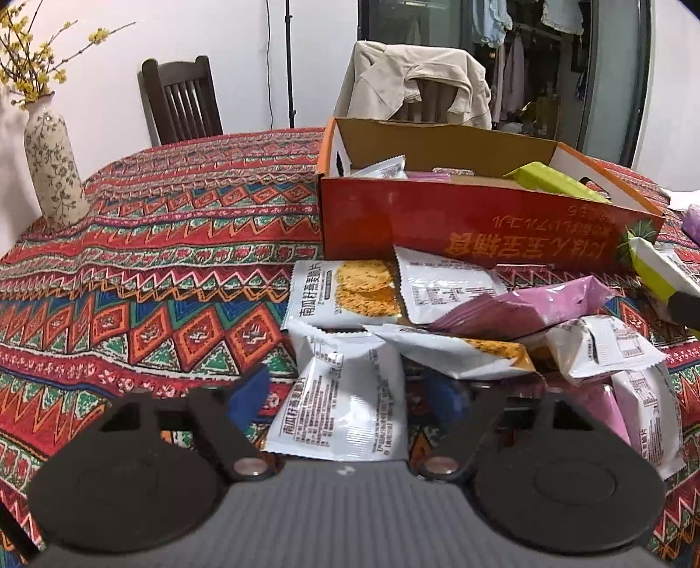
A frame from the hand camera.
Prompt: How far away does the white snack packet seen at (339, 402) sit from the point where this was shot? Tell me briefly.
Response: About 136mm.

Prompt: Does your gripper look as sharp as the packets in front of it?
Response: No, the gripper looks blurrier than the packets.

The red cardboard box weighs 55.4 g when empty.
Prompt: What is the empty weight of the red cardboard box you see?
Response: 55.4 g

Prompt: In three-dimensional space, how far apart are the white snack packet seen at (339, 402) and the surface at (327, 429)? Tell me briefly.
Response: About 14mm.

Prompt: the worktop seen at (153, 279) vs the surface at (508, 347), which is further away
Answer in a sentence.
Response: The worktop seen at (153, 279), it's more distant.

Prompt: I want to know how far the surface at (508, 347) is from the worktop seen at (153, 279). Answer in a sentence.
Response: They're about 245mm apart.

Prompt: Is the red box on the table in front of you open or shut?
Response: Open

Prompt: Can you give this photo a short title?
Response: Snack packets on a patterned tablecloth

